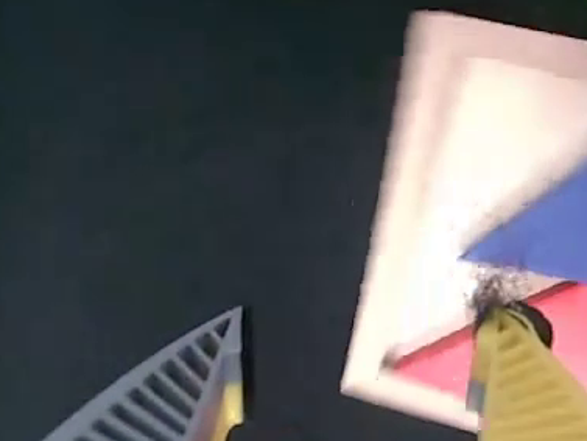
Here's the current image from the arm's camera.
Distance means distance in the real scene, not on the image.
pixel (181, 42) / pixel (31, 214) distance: 7.8 cm
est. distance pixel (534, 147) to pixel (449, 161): 2.3 cm
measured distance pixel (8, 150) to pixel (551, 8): 16.8 cm
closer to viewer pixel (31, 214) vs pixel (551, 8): Pixel (551, 8)
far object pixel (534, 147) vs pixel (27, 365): Pixel (27, 365)
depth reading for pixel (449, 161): 19.8 cm
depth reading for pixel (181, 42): 20.6 cm
